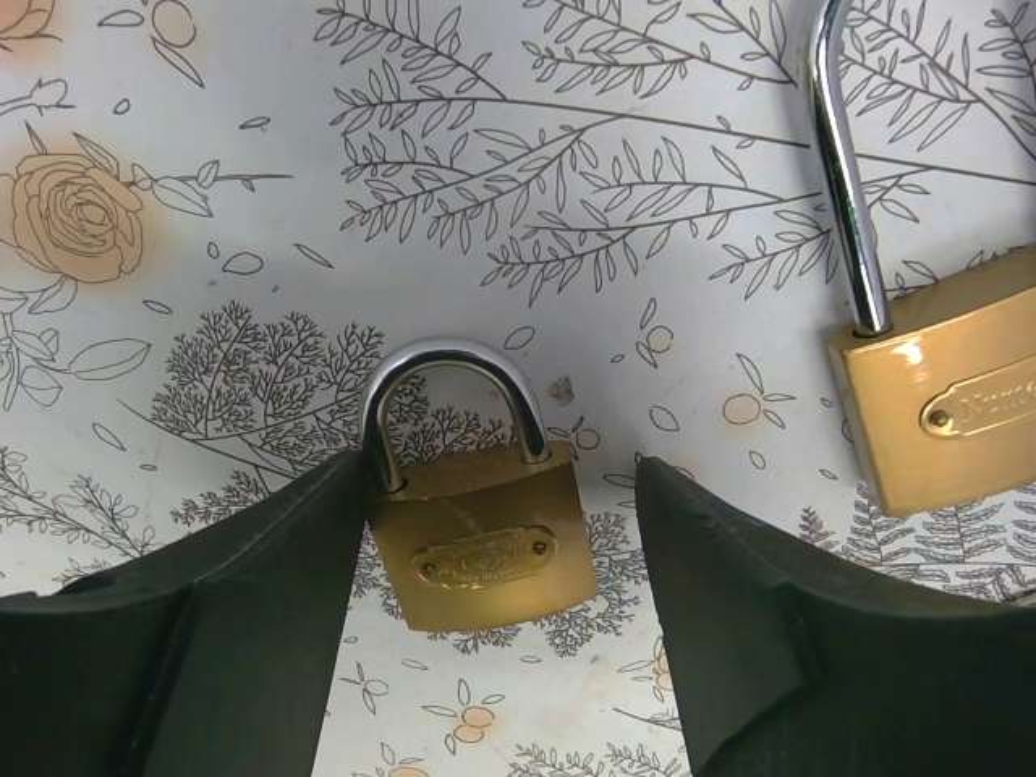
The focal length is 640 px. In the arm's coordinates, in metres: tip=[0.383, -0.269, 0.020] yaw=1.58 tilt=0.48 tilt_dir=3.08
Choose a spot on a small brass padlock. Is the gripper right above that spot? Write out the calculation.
Small brass padlock: at (479, 543)
Spot straight below the gripper: (499, 471)
Gap right in the image ~ -0.005 m
Gap up in the image ~ -0.010 m
Image right, in the arm's axes = (cos(yaw), sin(yaw)) = (cos(1.58), sin(1.58)) = (-0.009, 1.000)
Image up, in the arm's axes = (-sin(yaw), cos(yaw)) = (-1.000, -0.009)
Move = gap right * image right + gap up * image up = -0.005 * (-0.009, 1.000) + (-0.010) * (-1.000, -0.009) = (0.010, -0.005) m
Target = tip + move = (0.383, -0.269) + (0.010, -0.005) = (0.393, -0.274) m
Distance to move = sqrt(0.010**2 + (-0.005)**2) = 0.011 m
Lined up (within 0.02 m)? 0.011 < 0.02, so yes
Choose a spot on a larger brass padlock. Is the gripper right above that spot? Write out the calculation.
Larger brass padlock: at (947, 405)
Spot straight below the gripper: (499, 471)
Gap right in the image ~ 0.089 m
Gap up in the image ~ 0.024 m
Image right, in the arm's axes = (cos(yaw), sin(yaw)) = (cos(1.58), sin(1.58)) = (-0.009, 1.000)
Image up, in the arm's axes = (-sin(yaw), cos(yaw)) = (-1.000, -0.009)
Move = gap right * image right + gap up * image up = 0.089 * (-0.009, 1.000) + 0.024 * (-1.000, -0.009) = (-0.025, 0.089) m
Target = tip + move = (0.383, -0.269) + (-0.025, 0.089) = (0.358, -0.180) m
Distance to move = sqrt((-0.025)**2 + 0.089**2) = 0.092 m
Lined up (within 0.02 m)? 0.092 >= 0.02, so no
